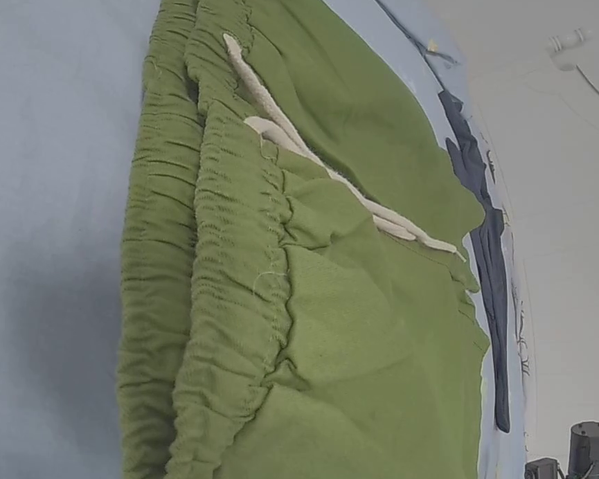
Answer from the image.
- estimated depth of the spot at (x=91, y=296) (centimetres): 9.9
- the spot at (x=91, y=296) / the spot at (x=349, y=332) distance (centimetres): 8.2
- farther item, the spot at (x=39, y=294) vs the spot at (x=115, y=40): spot at (x=115, y=40)
- sensor-to-spot at (x=193, y=379) distance (centimetres): 7.4
- the spot at (x=349, y=332) depth (centimetres): 11.0
- the spot at (x=179, y=27) rearward offset from the spot at (x=73, y=179) (centimetres): 5.6
- the spot at (x=179, y=27) ↔ the spot at (x=115, y=40) distance (centimetres): 3.2
- 3D distance between the spot at (x=73, y=179) and the spot at (x=39, y=294) (centimetres): 4.3
